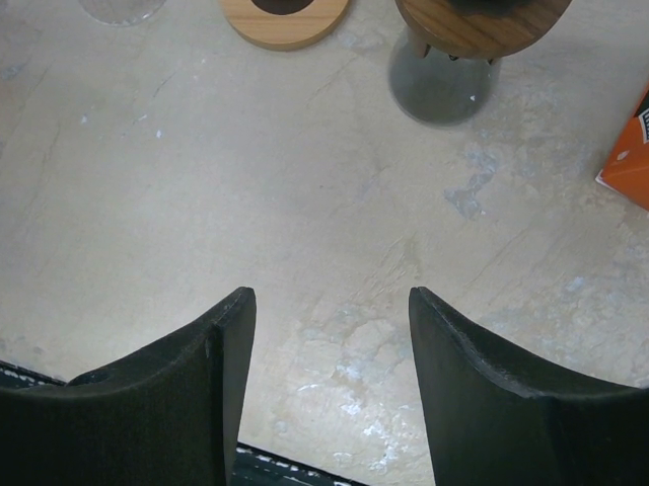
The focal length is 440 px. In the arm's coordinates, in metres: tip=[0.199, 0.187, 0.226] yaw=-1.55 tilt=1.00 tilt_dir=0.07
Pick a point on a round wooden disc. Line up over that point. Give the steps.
Round wooden disc: pixel (278, 32)
Going straight down, the gripper lands at: (356, 293)
Gap right in the picture ≈ -0.063 m
Gap up in the picture ≈ 0.221 m
Picture right, in the arm's axes = (cos(yaw), sin(yaw)) = (cos(-1.55), sin(-1.55)) = (0.021, -1.000)
Picture up, in the arm's axes = (-sin(yaw), cos(yaw)) = (1.000, 0.021)
Move = gap right × picture right + gap up × picture up = -0.063 × (0.021, -1.000) + 0.221 × (1.000, 0.021) = (0.220, 0.068) m
Target = tip + move = (0.199, 0.187) + (0.220, 0.068) = (0.419, 0.255) m
Length of the move = √(0.220² + 0.068²) = 0.230 m
Lined up to begin with (within 0.02 m)? 0.230 ≥ 0.02, so no
